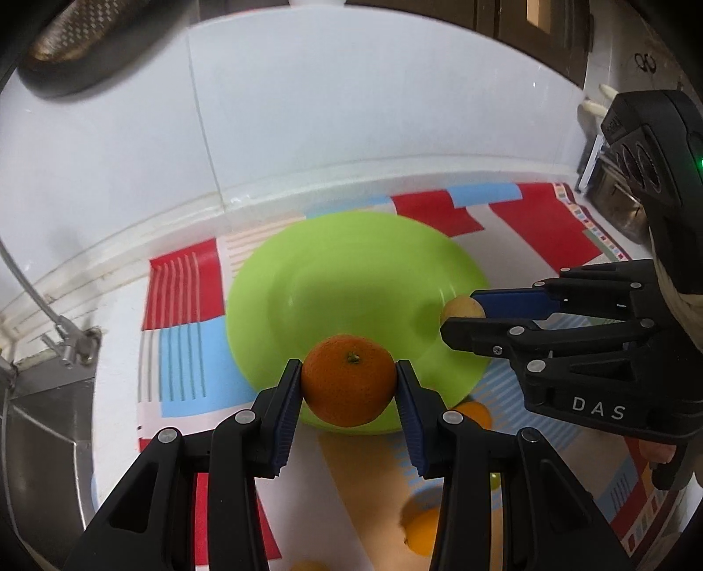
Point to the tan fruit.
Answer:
(462, 308)

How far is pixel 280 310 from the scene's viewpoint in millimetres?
214

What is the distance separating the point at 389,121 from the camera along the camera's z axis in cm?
23.2

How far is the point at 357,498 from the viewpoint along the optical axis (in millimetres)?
144

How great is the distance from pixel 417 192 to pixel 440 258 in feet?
0.390

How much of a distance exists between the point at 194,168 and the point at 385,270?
0.661 feet

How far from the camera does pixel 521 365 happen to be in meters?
0.110

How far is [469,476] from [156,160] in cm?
29.0

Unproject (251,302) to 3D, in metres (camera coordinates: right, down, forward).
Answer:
(-0.078, 0.004, 0.206)

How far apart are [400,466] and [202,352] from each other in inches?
7.36

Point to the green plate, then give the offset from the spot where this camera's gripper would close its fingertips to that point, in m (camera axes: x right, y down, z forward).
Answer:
[352, 290], offset (0.003, -0.041, 0.099)

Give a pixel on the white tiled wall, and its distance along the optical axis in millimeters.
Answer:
(352, 110), 212 millimeters

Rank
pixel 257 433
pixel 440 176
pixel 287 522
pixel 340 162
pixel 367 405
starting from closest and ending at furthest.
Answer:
pixel 257 433, pixel 367 405, pixel 287 522, pixel 340 162, pixel 440 176

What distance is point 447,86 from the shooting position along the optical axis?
0.212 m

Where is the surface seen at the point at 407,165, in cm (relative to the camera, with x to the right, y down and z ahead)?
(6.7, -15.1, 27.7)

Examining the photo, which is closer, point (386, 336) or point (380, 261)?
point (386, 336)

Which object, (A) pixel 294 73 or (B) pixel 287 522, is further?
(A) pixel 294 73

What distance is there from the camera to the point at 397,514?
13.4 cm

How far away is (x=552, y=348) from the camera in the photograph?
0.108 meters

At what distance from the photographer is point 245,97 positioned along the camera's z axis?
170 millimetres
